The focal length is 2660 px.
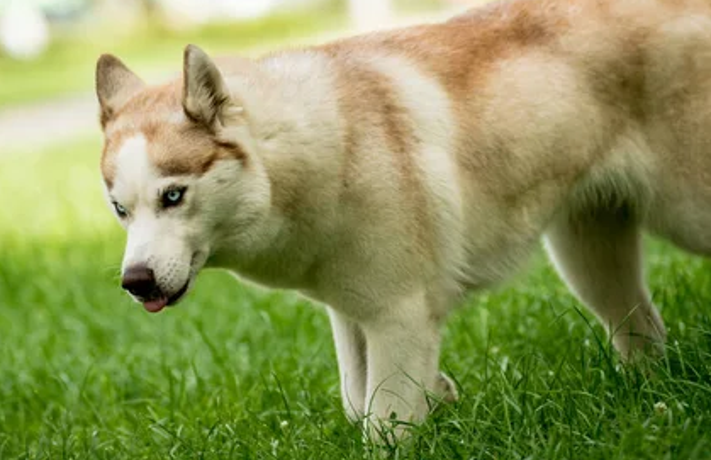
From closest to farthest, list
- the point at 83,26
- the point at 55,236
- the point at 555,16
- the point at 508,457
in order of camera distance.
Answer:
the point at 508,457
the point at 555,16
the point at 55,236
the point at 83,26

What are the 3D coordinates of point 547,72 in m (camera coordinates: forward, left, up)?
(8.16, -0.59, 0.48)

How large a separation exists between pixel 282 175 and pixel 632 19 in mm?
1349

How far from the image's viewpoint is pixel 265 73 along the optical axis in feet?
26.2

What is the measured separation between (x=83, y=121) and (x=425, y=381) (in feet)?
73.1

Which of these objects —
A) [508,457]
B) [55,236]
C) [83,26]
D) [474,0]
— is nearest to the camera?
[508,457]

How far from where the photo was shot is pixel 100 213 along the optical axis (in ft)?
54.6

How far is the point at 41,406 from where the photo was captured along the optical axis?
10.1 metres

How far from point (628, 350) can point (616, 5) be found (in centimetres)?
119

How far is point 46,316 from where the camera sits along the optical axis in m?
12.8

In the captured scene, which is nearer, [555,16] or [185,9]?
[555,16]

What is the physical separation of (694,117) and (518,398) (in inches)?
42.6

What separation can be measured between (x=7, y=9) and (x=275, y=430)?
63.1 meters

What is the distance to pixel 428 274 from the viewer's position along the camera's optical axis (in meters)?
7.80

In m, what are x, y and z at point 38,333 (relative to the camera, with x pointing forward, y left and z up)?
(12.21, 1.46, -0.47)

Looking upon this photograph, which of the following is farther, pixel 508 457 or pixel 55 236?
pixel 55 236

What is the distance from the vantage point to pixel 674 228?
8.32 meters

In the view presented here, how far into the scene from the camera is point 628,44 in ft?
26.7

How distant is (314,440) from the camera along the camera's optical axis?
7.78m

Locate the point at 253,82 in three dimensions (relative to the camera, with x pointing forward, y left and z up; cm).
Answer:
(783, 30, 43)

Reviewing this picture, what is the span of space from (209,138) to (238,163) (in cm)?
11

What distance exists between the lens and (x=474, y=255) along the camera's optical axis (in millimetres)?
8113

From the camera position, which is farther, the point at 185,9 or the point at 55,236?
the point at 185,9
